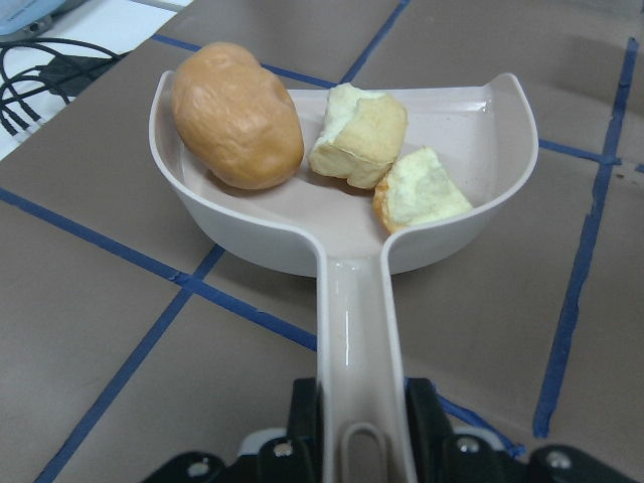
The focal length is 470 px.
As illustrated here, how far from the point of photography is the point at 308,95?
0.29 metres

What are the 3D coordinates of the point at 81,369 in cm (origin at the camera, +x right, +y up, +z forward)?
(-18.2, -9.4, 34.8)

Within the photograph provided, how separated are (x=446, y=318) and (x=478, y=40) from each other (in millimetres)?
391

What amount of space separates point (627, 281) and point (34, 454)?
44.9 cm

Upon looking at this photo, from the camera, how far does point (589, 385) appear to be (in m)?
0.32

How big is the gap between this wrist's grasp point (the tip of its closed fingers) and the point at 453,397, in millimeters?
179

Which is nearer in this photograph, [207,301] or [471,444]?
[471,444]

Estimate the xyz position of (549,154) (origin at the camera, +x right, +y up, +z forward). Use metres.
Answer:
(0.217, 0.086, 0.450)

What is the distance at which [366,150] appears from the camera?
0.25 m

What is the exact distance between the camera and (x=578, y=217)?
40.2cm

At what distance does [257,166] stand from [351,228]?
0.06 meters

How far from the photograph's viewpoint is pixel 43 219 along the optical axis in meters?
0.44

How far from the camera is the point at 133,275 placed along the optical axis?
1.297 feet

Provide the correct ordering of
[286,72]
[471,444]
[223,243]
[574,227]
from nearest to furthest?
[471,444] < [223,243] < [574,227] < [286,72]

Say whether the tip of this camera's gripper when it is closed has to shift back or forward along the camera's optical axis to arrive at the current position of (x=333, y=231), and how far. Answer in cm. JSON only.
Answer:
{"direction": "forward", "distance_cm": 8.7}

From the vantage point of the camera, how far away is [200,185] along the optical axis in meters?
0.26

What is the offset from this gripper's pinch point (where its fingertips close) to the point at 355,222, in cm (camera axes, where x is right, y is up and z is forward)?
(0.4, 6.9, 9.1)

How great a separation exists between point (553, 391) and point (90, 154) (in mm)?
474

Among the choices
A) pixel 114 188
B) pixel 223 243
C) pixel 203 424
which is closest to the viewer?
pixel 223 243

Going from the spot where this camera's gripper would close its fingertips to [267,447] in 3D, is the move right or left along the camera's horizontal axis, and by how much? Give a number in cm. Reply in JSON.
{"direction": "left", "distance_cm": 2.7}

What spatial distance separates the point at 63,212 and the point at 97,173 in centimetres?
5.3

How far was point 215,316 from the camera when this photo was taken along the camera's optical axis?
1.204 feet

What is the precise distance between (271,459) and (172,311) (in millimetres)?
284

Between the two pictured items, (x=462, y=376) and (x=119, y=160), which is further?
(x=119, y=160)

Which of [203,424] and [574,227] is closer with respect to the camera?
[203,424]

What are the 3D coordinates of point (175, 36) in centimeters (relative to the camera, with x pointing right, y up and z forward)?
(-19.3, 26.8, 60.3)

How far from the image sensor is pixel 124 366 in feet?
1.14
